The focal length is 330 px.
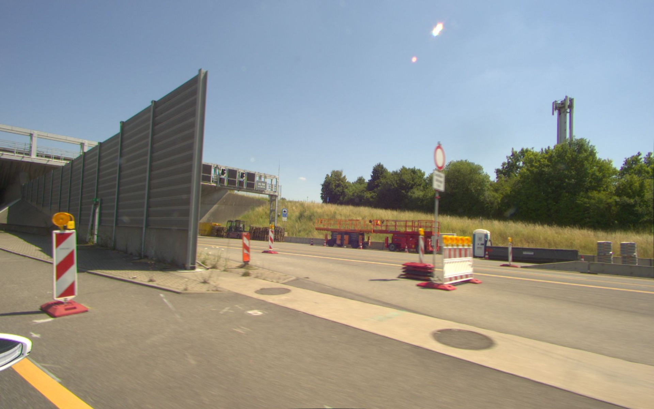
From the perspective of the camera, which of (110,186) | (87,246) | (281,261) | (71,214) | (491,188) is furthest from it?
(491,188)

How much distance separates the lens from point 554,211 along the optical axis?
42655 millimetres

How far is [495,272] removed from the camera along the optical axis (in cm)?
1344

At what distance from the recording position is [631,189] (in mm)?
38413

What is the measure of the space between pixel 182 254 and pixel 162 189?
2.96 m

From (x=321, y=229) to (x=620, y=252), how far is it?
26223 millimetres

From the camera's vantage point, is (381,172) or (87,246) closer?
(87,246)

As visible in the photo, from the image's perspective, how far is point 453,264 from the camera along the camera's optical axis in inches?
345

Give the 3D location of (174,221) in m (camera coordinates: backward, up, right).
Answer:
(-10.96, -0.33, -5.00)

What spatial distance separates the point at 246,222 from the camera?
57182mm

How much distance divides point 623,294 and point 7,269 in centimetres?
1675

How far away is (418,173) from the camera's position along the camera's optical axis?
72.3m

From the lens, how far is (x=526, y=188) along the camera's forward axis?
153 ft

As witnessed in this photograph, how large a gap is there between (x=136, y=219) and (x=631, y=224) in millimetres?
47523

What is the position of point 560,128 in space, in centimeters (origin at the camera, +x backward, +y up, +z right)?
(-6079, 1432, 4245)

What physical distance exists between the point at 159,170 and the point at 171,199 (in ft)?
5.68

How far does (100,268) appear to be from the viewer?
30.1 ft

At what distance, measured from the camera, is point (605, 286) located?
10.6 metres

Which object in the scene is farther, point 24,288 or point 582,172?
point 582,172

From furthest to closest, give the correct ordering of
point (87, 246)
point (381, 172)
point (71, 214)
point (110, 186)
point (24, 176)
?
point (381, 172), point (24, 176), point (71, 214), point (110, 186), point (87, 246)

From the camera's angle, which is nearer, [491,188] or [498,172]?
[491,188]

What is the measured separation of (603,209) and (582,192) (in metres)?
2.95

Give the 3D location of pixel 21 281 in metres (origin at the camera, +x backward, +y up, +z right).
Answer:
(-7.70, -1.56, -7.04)
